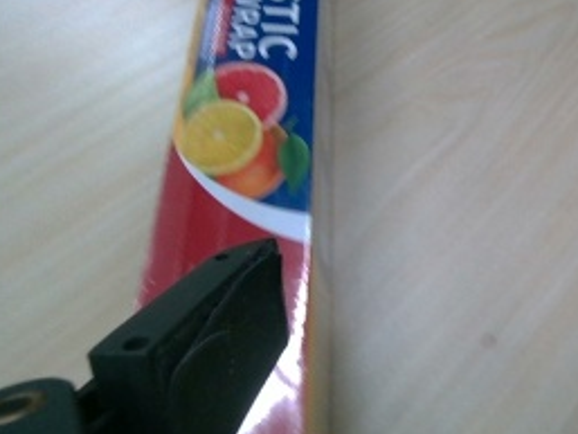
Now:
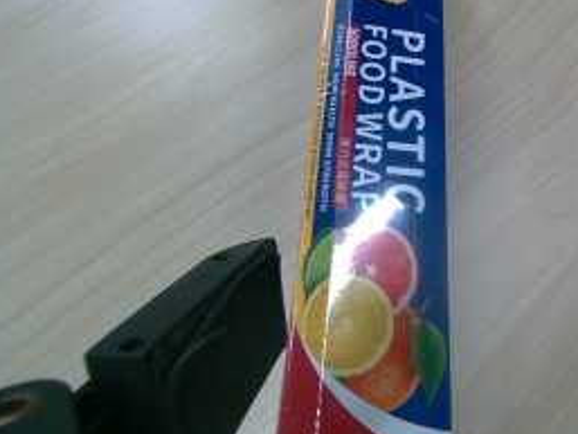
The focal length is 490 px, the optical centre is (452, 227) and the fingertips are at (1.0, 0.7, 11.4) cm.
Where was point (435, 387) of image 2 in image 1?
[296, 182]
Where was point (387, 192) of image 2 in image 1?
[262, 43]
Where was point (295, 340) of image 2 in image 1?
[172, 152]
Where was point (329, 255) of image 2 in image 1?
[206, 87]
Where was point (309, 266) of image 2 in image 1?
[189, 98]
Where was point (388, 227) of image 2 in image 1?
[260, 66]
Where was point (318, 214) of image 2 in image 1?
[199, 62]
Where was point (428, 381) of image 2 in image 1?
[291, 177]
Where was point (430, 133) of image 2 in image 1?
[305, 4]
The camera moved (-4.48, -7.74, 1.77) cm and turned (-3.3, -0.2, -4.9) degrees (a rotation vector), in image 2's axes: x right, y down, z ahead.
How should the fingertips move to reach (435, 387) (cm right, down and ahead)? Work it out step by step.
In image 1: (296, 182)
Lens distortion: small
With the camera's turn undone = (296, 182) rotated by (3.3, 0.2, 4.9) degrees = (302, 140)
Shift in y = 140 - 387 = -247 px
Pixels from centre = 140 - 227 = -87 px
Depth = (focal length * move down - pixels from centre * move ahead) / shift = (490 * (-7.74) - (-87) * 1.77) / (-247) = (-3792.6 - (-153.99)) / (-247) = -3638.61 / (-247) = 14.7 cm
Right of the camera = (x - centre x) * depth / focal length = (435 - 452) * 14.7 / 490 = -0.5 cm
Down from the camera = (y - centre y) * depth / focal length = (387 - 227) * 14.7 / 490 = 4.8 cm
From the fingertips = (right, down, depth) - fingertips = (-0.5, 4.8, 14.7) - (1.0, 0.7, 11.4) = (-1.5, 4.1, 3.3) cm
Would the fingertips close on that exact spot? no
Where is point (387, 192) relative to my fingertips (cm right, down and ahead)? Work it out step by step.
In image 1: (262, 43)
Lens distortion: small
With the camera's turn undone = (262, 43) rotated by (3.3, 0.2, 4.9) degrees = (277, -6)
Shift in y = -6 - 192 = -198 px
Pixels from centre = -6 - 227 = -233 px
Depth = (focal length * move down - pixels from centre * move ahead) / shift = (490 * (-7.74) - (-233) * 1.77) / (-198) = (-3792.6 - (-412.41)) / (-198) = -3380.19 / (-198) = 17.1 cm
Right of the camera = (x - centre x) * depth / focal length = (387 - 452) * 17.1 / 490 = -2.3 cm
Down from the camera = (y - centre y) * depth / focal length = (192 - 227) * 17.1 / 490 = -1.2 cm
From the fingertips = (right, down, depth) - fingertips = (-2.3, -1.2, 17.1) - (1.0, 0.7, 11.4) = (-3.3, -1.9, 5.7) cm
Would the fingertips close on that exact spot? no
